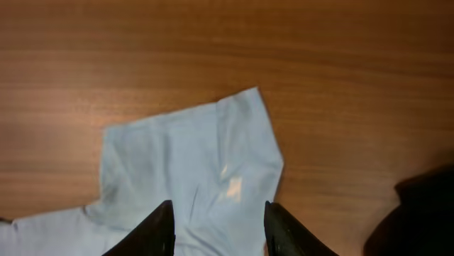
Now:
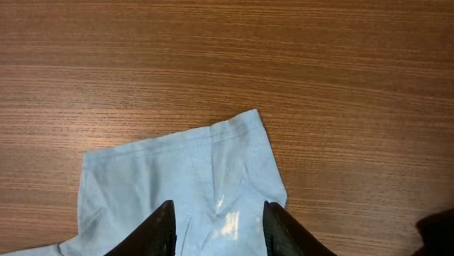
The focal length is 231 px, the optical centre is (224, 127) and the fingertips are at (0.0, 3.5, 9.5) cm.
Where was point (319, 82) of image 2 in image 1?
[312, 64]
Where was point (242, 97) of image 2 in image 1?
[244, 77]
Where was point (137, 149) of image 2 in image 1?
[151, 124]
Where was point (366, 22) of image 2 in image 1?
[358, 13]
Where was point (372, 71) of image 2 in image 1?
[360, 54]
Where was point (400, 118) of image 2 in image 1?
[384, 95]
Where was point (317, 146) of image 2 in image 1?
[310, 121]
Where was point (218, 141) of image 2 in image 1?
[223, 116]
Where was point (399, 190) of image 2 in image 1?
[380, 158]
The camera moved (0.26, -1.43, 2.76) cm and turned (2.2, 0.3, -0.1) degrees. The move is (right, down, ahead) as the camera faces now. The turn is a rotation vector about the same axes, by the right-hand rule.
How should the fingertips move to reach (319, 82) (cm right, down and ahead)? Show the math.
In image 1: (312, 64)
Lens distortion: small
Corrected for the turn = (312, 64) rotated by (-2.2, -0.3, 0.1) degrees = (310, 74)
Shift in x = 310 - 319 = -9 px, too small to triangulate
Depth by eye: about 20.2 cm
Right of the camera = (x - centre x) * depth / focal length = (319 - 224) * 20.2 / 231 = 8.3 cm
Down from the camera = (y - centre y) * depth / focal length = (82 - 127) * 20.2 / 231 = -3.9 cm
Offset = (right, down, depth) - fingertips = (8.3, -3.9, 20.2) - (0.0, 3.5, 9.5) = (8.3, -7.4, 10.7) cm
Would the fingertips close on that exact spot? no
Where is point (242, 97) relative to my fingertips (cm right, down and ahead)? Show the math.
In image 1: (244, 77)
Lens distortion: small
Corrected for the turn = (244, 77) rotated by (-2.2, -0.3, 0.1) degrees = (243, 86)
Shift in y = 86 - 97 = -11 px
Pixels from centre = 86 - 127 = -41 px
Depth = (focal length * move down - pixels from centre * move ahead) / shift = (231 * (-1.43) - (-41) * 2.76) / (-11) = (-330.33 - (-113.16)) / (-11) = -217.17 / (-11) = 19.7 cm
Right of the camera = (x - centre x) * depth / focal length = (242 - 224) * 19.7 / 231 = 1.5 cm
Down from the camera = (y - centre y) * depth / focal length = (97 - 127) * 19.7 / 231 = -2.6 cm
Offset = (right, down, depth) - fingertips = (1.5, -2.6, 19.7) - (0.0, 3.5, 9.5) = (1.5, -6.1, 10.2) cm
Would the fingertips close on that exact spot? no
